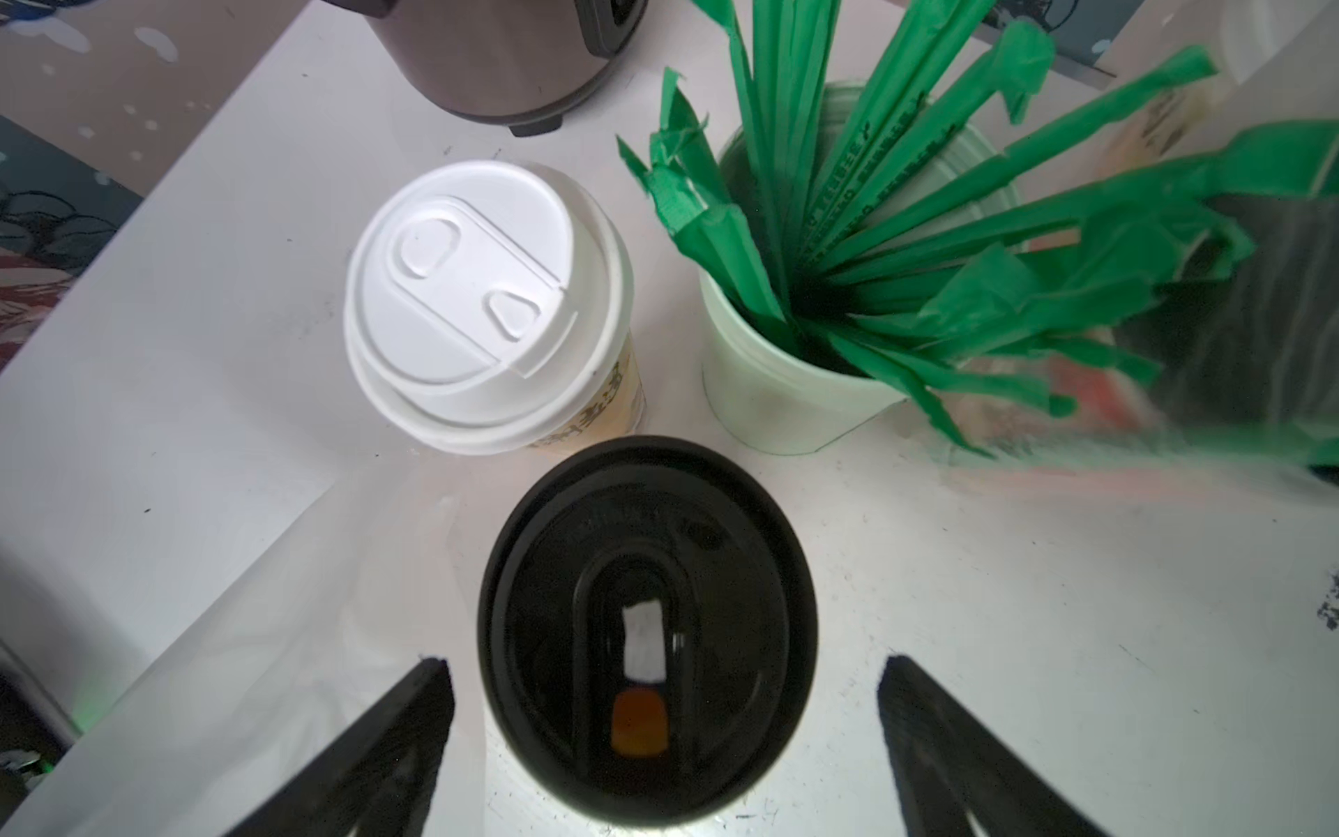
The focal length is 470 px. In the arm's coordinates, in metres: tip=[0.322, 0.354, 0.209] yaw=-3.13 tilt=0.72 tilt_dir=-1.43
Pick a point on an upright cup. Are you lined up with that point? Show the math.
Upright cup: at (646, 566)
Spot straight below the gripper: (675, 662)
Gap right in the picture ≈ -0.007 m
Gap up in the picture ≈ 0.020 m
Picture right, in the arm's axes = (cos(yaw), sin(yaw)) = (cos(-3.13), sin(-3.13)) = (-1.000, -0.012)
Picture up, in the arm's axes = (-sin(yaw), cos(yaw)) = (0.012, -1.000)
Move = gap right × picture right + gap up × picture up = -0.007 × (-1.000, -0.012) + 0.020 × (0.012, -1.000) = (0.007, -0.020) m
New position = tip + move = (0.322, 0.354) + (0.007, -0.020) = (0.329, 0.334) m
Distance to move = √(0.007² + (-0.020)²) = 0.021 m
Lined up (within 0.02 m)? 0.021 ≥ 0.02, so no
